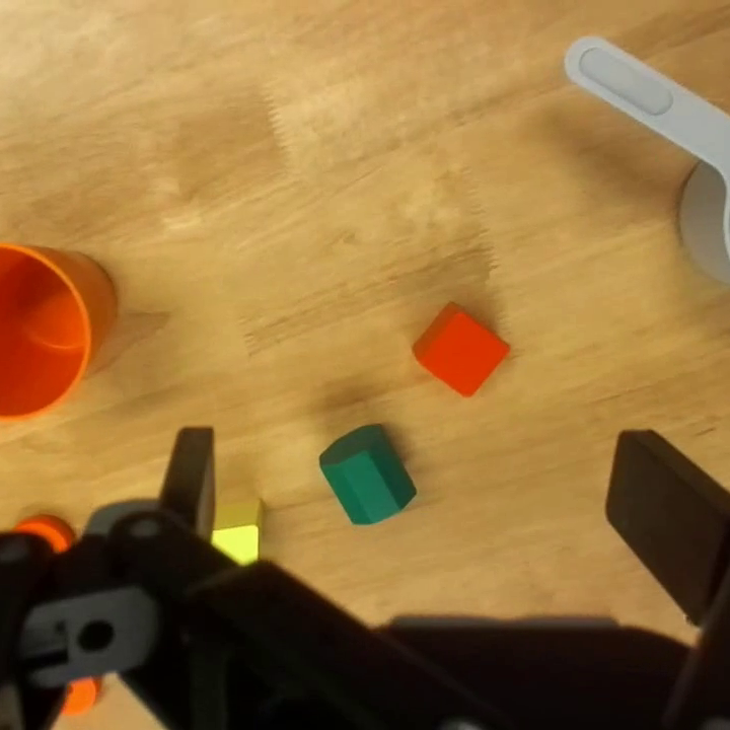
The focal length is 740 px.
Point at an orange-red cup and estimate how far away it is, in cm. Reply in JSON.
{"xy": [96, 294], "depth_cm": 34.1}
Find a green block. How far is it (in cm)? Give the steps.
Pixel: (370, 476)
Edge pixels: (346, 434), (387, 518)
Size in the image = sqrt((387 - 346)^2 + (518 - 434)^2) = 93 px
True size ≈ 4.7 cm
Distance from the camera = focal length * true size / size in the image = 740 * 4.7 / 93 = 37.4 cm
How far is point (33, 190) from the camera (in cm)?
38.0
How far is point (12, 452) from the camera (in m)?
0.416
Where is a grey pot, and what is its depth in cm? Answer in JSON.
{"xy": [707, 218], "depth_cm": 32.9}
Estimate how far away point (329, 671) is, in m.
0.079
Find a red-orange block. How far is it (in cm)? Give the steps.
Pixel: (462, 349)
Edge pixels: (437, 378), (482, 322)
Size in the image = sqrt((482 - 437)^2 + (378 - 322)^2) = 72 px
True size ≈ 3.4 cm
Distance from the camera = focal length * true size / size in the image = 740 * 3.4 / 72 = 34.9 cm
